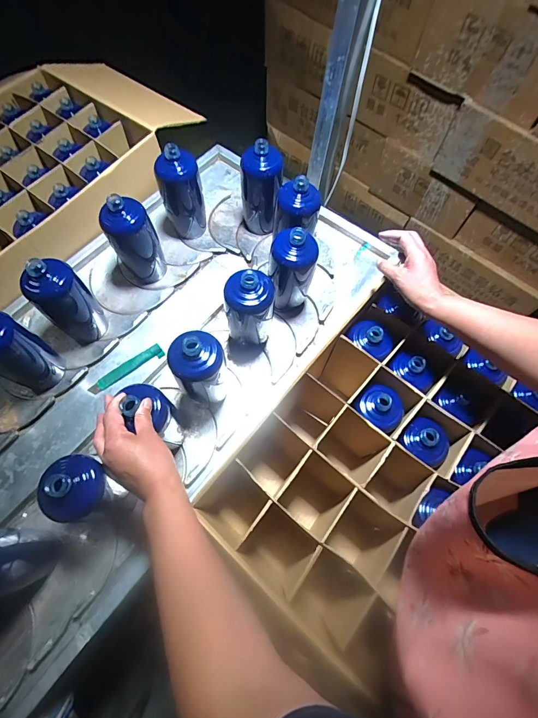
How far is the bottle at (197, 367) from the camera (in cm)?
57.7
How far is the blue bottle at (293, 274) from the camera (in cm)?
65.7
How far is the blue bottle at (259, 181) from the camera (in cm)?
73.5
